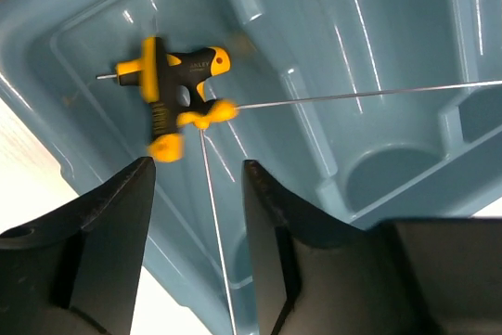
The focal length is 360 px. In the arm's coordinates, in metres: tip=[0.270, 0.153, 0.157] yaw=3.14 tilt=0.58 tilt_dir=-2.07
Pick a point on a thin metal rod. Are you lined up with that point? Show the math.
Thin metal rod: at (222, 258)
Going straight down, the gripper lands at: (166, 110)
Offset right in the picture ~ 0.041 m
Offset up in the picture ~ -0.136 m
Picture right, in the arm's axes = (cos(yaw), sin(yaw)) = (cos(3.14), sin(3.14)) = (-1.000, 0.002)
Picture up, in the arm's axes = (-sin(yaw), cos(yaw)) = (-0.002, -1.000)
Move = offset right * picture right + offset up * picture up = 0.041 * (-1.000, 0.002) + (-0.136) * (-0.002, -1.000) = (-0.041, 0.136) m
New position = tip + move = (0.270, 0.153) + (-0.041, 0.136) = (0.229, 0.289) m
Length of the move = sqrt((-0.041)**2 + 0.136**2) = 0.142 m
Lined up (within 0.02 m)? 0.142 >= 0.02, so no
